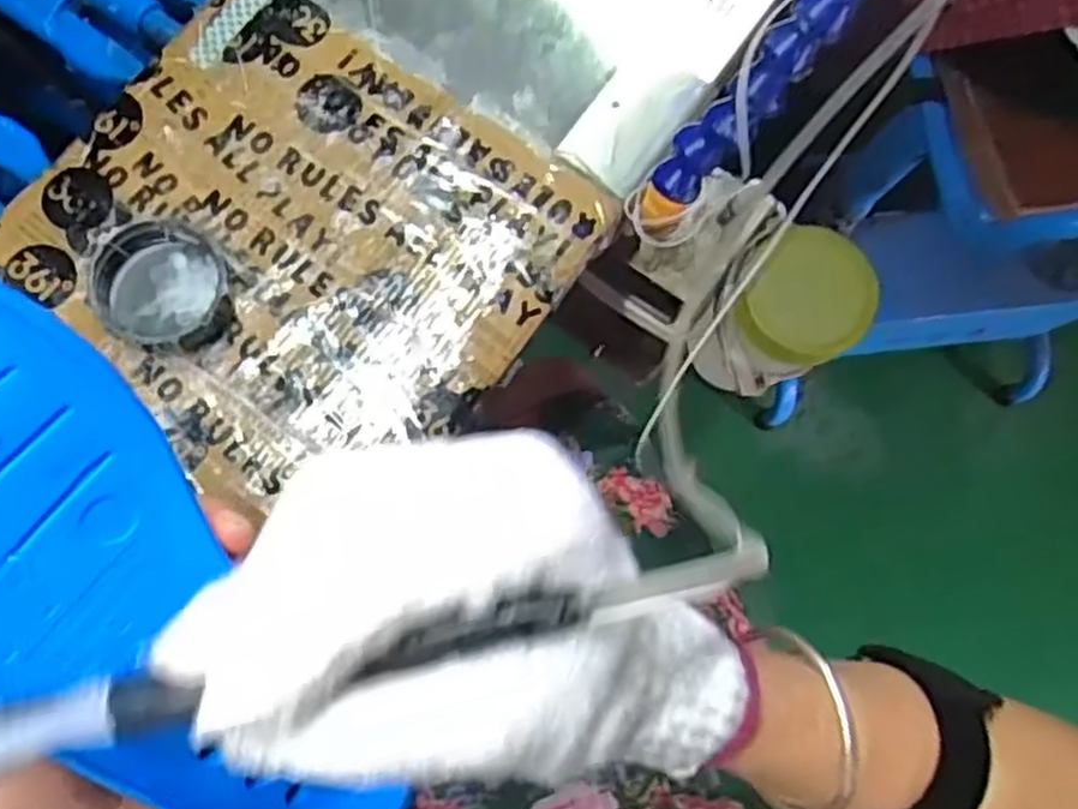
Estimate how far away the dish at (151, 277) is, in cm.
40.6
